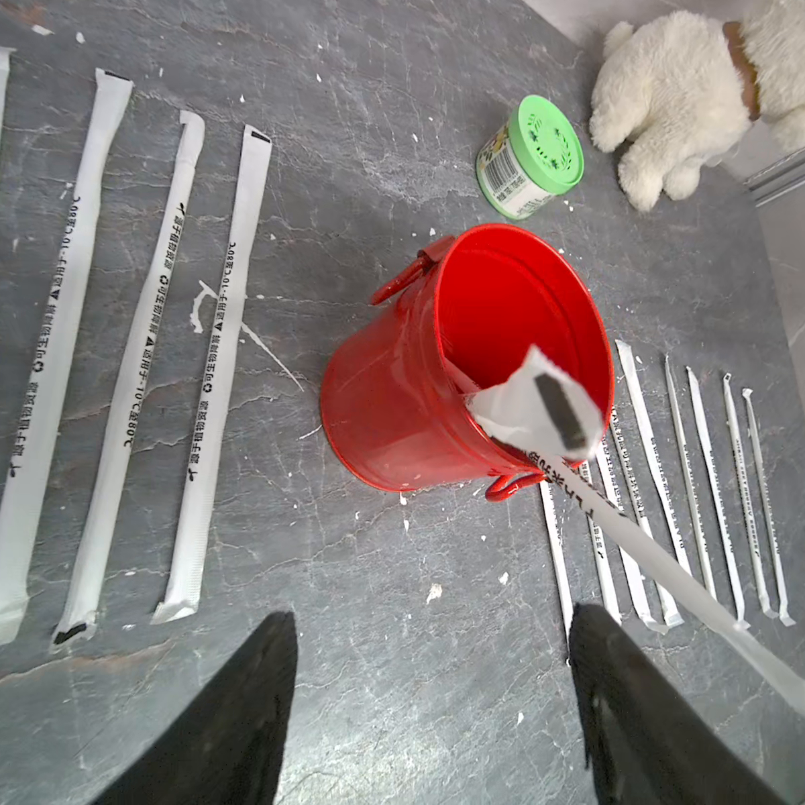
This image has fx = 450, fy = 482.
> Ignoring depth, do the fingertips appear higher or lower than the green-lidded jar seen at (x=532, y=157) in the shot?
lower
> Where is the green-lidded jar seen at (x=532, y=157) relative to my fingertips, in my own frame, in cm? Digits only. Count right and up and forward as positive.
(6.7, 7.8, 27.9)
